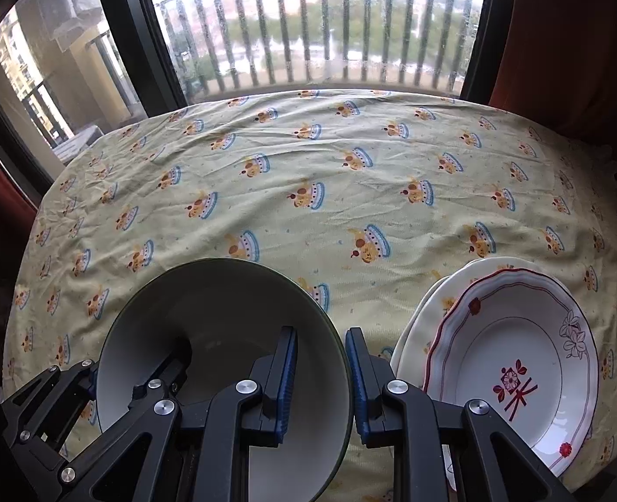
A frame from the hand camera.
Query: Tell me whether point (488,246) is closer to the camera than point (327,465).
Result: no
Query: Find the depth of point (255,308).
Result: It's about 12.7 cm away.
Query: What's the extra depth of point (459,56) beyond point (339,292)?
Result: I'd say 117.9 cm.
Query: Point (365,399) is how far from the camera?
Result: That's 7.2 cm.
